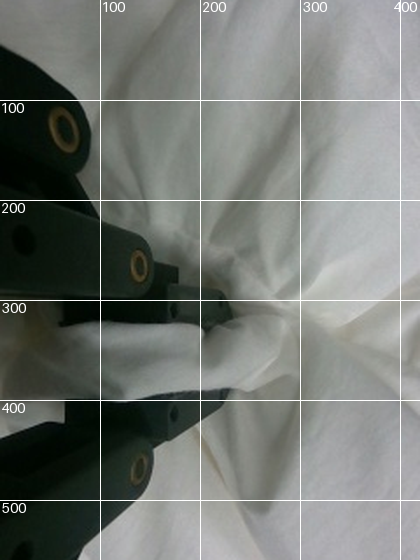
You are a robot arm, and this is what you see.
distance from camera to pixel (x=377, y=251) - 13.4cm
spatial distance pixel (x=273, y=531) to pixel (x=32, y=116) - 11.8cm
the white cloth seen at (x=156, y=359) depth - 8.2cm
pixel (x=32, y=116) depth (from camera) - 5.6cm
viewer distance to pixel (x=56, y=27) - 10.6cm
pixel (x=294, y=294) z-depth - 12.6cm
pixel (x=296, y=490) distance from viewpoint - 10.5cm
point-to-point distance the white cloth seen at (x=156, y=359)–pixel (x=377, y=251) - 9.1cm
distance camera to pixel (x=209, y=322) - 9.9cm
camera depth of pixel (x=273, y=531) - 10.6cm
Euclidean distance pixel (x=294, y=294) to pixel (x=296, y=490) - 6.0cm
